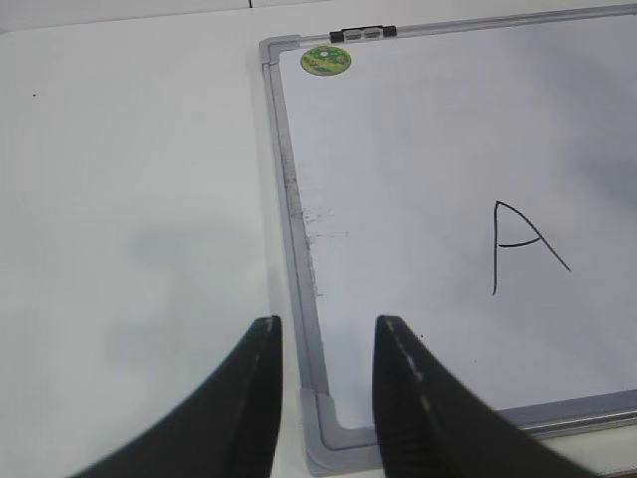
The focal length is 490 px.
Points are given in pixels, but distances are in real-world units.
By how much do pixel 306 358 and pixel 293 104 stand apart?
0.861 ft

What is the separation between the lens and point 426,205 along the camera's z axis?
398 millimetres

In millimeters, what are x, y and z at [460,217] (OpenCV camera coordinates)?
(112, -4, 389)

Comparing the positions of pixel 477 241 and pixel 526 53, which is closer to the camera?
pixel 477 241

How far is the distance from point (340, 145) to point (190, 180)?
137 millimetres

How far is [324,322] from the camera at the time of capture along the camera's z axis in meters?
0.336

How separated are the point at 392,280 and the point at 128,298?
19.2 cm

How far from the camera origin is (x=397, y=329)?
0.109m

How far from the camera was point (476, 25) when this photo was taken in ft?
1.844

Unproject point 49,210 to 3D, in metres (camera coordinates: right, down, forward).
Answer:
(-0.224, -0.010, 0.412)

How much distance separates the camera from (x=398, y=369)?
0.300 feet

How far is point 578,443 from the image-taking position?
291mm

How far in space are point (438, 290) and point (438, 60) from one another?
0.931 ft

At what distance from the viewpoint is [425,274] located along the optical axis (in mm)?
357

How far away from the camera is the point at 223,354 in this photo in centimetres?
32.8

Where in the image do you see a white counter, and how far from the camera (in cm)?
(130,199), 41.7 cm

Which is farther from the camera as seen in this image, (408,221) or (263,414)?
(408,221)

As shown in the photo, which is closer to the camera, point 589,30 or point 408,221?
point 408,221
